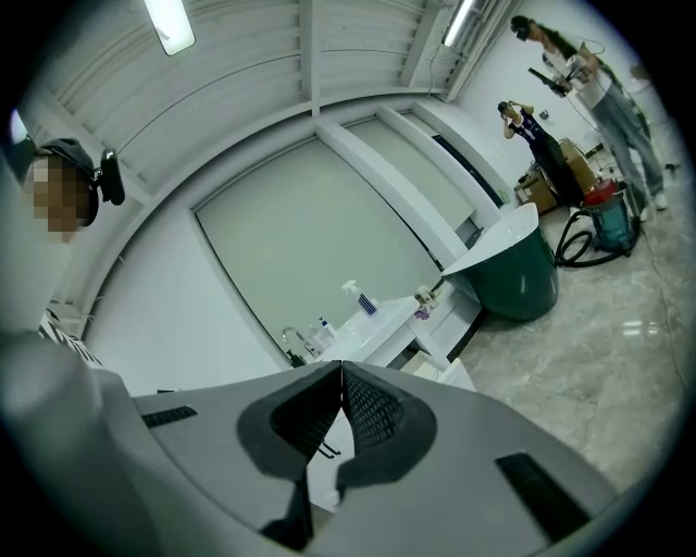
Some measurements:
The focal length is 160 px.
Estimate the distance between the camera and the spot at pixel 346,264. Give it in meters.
1.36
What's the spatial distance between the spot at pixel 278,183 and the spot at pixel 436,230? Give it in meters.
1.54
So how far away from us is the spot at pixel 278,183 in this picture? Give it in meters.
1.40
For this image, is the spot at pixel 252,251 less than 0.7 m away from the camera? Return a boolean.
false
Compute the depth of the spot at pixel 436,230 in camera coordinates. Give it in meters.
1.30
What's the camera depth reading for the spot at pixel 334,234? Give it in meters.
1.39
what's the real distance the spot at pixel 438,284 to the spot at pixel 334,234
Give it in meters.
1.09
